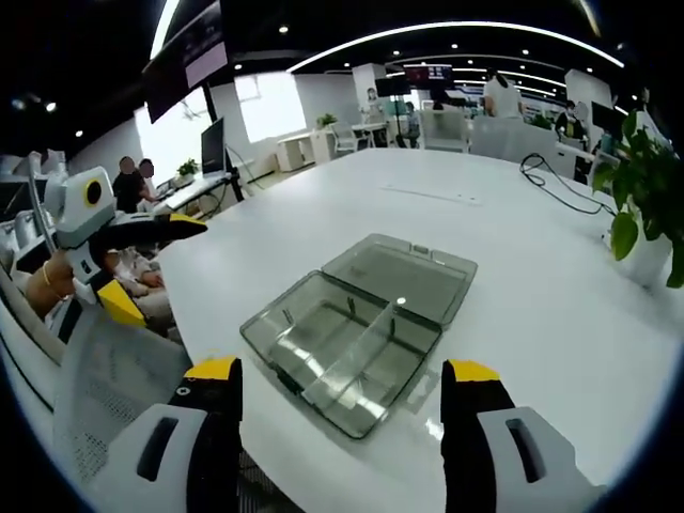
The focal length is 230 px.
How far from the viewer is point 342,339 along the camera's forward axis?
0.768 ft

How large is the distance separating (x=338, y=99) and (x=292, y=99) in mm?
1360

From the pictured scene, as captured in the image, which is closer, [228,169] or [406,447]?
[406,447]

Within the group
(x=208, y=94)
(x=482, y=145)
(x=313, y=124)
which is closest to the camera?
(x=208, y=94)

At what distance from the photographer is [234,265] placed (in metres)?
0.40

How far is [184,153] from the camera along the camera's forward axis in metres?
3.19

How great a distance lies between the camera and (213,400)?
0.09 m

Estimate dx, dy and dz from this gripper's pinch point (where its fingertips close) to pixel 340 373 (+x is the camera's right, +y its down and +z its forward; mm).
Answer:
(-6, 30, 43)

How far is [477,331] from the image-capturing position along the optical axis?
0.20 meters

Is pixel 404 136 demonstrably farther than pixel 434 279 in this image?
Yes

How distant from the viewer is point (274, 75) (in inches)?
149.17

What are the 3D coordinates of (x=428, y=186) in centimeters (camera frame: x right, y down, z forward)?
(22.9, -20.1, 55.3)

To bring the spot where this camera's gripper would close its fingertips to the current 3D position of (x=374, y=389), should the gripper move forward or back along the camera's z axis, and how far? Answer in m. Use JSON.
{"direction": "forward", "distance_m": 0.055}

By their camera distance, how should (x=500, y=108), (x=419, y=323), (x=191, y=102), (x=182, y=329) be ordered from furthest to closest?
(x=191, y=102) > (x=500, y=108) > (x=182, y=329) > (x=419, y=323)

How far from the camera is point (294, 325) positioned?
0.851ft

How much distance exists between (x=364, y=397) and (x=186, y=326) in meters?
0.29

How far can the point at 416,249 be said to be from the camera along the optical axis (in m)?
0.29

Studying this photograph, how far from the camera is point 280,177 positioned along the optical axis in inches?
162.53

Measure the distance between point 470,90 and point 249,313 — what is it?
6.74 m

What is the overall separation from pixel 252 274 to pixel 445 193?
18.39 inches

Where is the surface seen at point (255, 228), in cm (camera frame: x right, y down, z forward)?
(-21.4, -8.2, 52.5)

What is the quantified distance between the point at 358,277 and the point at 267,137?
5239 millimetres

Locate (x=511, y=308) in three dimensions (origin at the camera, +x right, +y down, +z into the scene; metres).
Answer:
(0.203, 0.056, 0.212)

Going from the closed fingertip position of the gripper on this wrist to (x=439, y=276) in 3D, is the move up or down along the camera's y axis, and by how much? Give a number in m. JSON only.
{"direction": "up", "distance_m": 0.044}

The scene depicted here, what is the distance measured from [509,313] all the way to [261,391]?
0.29m

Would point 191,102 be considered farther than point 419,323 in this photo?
Yes

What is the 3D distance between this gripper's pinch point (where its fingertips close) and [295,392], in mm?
69
